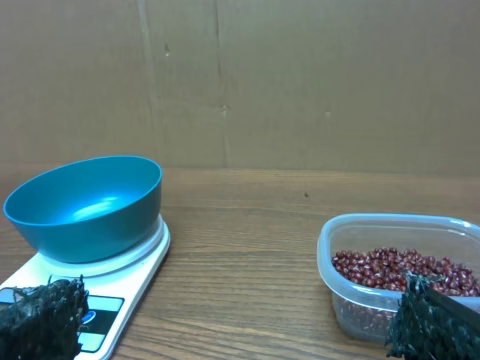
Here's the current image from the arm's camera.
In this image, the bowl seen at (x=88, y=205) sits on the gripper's left.
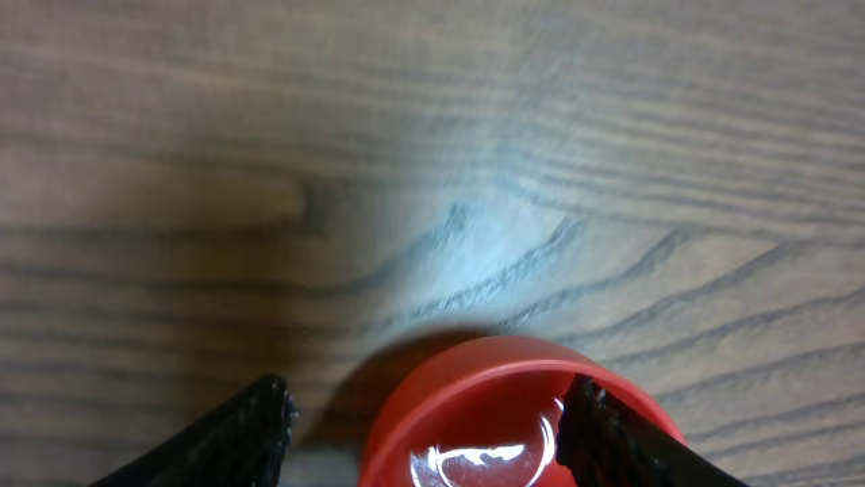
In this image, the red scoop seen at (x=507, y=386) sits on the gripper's right.
